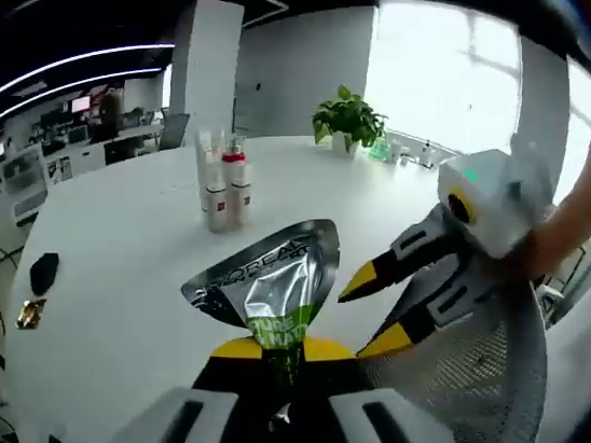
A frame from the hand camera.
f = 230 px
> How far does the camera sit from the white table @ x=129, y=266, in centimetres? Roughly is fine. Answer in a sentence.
Measured from the camera, the white table @ x=129, y=266 is 29 cm away.
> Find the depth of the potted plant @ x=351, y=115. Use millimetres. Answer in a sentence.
From the viewpoint of this photo, the potted plant @ x=351, y=115 is 1001 mm away.
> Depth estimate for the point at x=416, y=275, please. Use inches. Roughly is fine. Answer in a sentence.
The range from the camera to the point at x=416, y=275 is 13 in.
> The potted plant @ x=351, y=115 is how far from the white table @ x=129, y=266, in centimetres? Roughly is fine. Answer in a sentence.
The 3D distance between the white table @ x=129, y=266 and the potted plant @ x=351, y=115 comes to 106 cm.
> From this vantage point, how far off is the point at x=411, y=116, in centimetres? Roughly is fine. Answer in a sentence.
The point at x=411, y=116 sits 202 cm from the camera.
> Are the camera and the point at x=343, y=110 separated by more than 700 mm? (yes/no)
Yes
